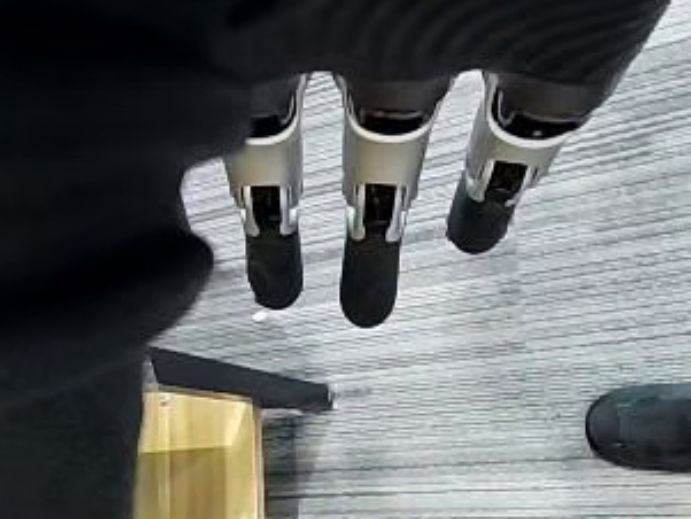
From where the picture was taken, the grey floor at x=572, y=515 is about 53.3 cm away.
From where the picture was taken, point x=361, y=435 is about 61.7 cm away.
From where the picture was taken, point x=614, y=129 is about 58.8 cm away.
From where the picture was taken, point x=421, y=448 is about 59.2 cm away.
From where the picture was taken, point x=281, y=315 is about 67.9 cm away.
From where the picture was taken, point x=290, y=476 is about 63.8 cm away.
